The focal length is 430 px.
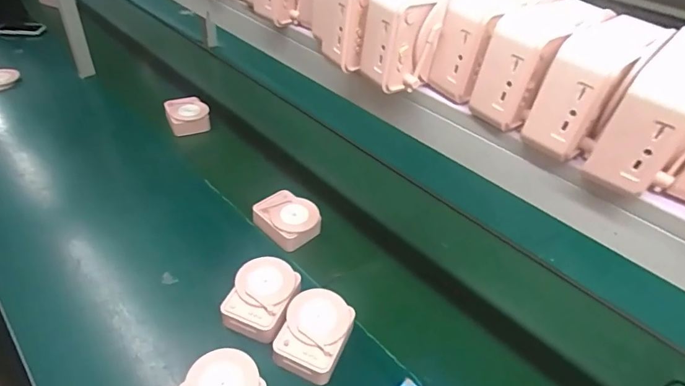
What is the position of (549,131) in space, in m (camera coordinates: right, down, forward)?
(0.174, -0.052, 0.364)

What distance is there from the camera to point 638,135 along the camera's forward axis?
31.1 cm

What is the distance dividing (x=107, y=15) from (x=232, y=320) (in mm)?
1610

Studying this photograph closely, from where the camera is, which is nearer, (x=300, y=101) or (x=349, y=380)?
(x=349, y=380)

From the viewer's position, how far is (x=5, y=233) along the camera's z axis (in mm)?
1475

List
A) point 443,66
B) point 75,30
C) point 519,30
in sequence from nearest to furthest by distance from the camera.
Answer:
point 519,30 < point 443,66 < point 75,30

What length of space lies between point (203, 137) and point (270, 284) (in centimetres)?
72.1

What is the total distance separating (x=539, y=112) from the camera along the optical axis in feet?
1.20

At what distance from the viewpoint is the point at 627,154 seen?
1.062ft

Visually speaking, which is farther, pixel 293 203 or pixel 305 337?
pixel 293 203

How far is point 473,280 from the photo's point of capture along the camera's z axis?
0.90 metres

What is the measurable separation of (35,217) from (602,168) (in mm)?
1766

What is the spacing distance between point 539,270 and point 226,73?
1.21 m

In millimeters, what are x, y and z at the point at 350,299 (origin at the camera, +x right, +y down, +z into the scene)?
(15, 197, 790)

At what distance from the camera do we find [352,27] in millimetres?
439

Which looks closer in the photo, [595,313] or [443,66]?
[443,66]

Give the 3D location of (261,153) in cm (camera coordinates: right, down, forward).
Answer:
(-24.4, -11.9, 126.9)

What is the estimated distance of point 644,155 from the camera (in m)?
0.32

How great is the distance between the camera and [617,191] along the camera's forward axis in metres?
0.35

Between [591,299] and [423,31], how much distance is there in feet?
2.15

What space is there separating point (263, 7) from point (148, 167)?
975 millimetres

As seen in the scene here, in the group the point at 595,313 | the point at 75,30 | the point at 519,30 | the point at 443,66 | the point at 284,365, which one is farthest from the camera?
the point at 75,30

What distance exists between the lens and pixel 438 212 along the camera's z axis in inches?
39.91
